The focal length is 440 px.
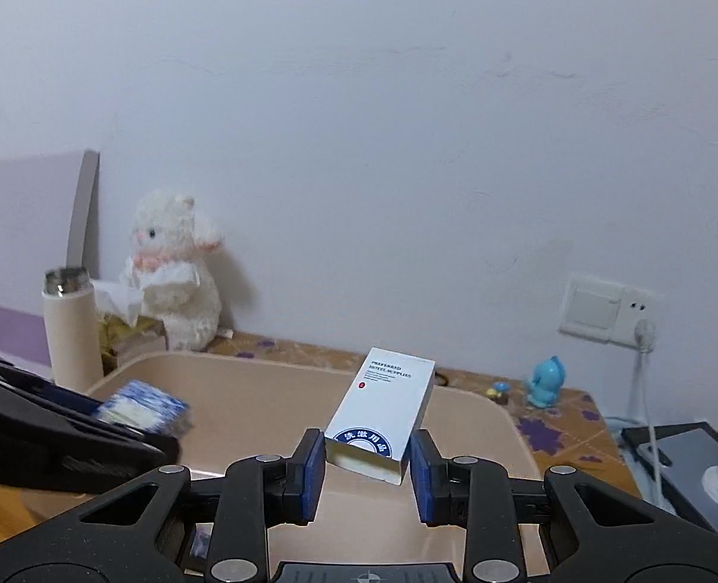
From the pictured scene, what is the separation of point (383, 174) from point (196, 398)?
15.22 inches

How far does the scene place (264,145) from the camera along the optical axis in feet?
1.985

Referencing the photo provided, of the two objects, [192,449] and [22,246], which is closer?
[192,449]

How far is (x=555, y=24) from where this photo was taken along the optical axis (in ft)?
1.611

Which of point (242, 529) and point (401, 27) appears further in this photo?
point (401, 27)

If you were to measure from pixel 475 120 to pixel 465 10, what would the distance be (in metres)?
0.163

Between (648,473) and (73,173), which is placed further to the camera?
(73,173)

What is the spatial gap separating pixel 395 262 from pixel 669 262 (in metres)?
0.414

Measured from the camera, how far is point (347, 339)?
2.164ft

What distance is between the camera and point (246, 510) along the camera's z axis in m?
0.072

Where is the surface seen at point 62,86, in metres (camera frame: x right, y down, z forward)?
(-0.546, -0.397, 0.626)

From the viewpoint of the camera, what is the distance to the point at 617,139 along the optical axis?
1.698 ft

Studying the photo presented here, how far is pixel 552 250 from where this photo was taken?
22.64 inches

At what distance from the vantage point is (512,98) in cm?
53.3

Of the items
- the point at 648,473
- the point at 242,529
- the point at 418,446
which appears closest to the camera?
the point at 242,529

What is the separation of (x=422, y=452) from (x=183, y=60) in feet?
2.262

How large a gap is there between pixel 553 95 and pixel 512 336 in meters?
0.349

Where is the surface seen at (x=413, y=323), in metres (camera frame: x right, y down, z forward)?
(0.078, 0.046, 0.636)

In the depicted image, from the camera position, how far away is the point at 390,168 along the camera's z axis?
58.7cm

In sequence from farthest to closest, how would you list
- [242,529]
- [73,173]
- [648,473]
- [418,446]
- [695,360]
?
[73,173]
[695,360]
[648,473]
[418,446]
[242,529]

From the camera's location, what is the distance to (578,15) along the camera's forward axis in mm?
480

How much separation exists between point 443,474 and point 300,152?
0.566 m

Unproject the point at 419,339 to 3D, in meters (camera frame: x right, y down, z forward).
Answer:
(0.088, 0.069, 0.641)
